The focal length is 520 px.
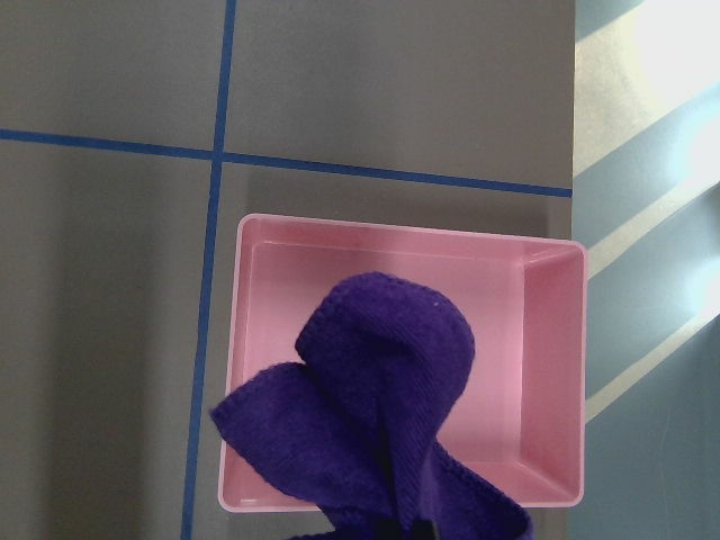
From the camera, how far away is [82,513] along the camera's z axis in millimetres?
482

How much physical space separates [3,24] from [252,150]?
0.869ft

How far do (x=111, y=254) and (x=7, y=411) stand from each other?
6.68 inches

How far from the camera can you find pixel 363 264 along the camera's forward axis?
54.8 centimetres

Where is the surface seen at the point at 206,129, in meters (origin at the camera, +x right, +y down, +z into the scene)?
(-0.158, -0.142, 0.532)

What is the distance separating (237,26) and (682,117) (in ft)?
4.970

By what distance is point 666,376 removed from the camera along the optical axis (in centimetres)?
147.3

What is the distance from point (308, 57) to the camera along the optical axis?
55.7 centimetres

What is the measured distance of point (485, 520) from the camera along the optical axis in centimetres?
20.3

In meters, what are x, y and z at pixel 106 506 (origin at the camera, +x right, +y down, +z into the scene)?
(-0.239, 0.224, 0.486)

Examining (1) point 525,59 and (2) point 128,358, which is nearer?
(2) point 128,358

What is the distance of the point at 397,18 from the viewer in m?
0.579

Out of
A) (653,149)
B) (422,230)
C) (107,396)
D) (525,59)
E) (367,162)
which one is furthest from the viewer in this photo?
(653,149)

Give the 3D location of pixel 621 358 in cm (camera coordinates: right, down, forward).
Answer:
(72.8, 25.2, 145.5)

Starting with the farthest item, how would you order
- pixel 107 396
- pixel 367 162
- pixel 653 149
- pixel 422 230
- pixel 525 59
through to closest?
pixel 653 149 → pixel 525 59 → pixel 367 162 → pixel 107 396 → pixel 422 230

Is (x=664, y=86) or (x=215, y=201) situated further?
(x=664, y=86)

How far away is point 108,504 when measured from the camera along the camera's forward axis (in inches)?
19.16

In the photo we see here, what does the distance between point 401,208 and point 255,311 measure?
18.8 cm

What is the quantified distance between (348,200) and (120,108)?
0.244 m

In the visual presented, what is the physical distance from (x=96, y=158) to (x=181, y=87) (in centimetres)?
11.0

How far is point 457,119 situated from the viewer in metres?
0.583

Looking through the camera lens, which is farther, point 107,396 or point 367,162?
point 367,162

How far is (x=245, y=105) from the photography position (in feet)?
1.775
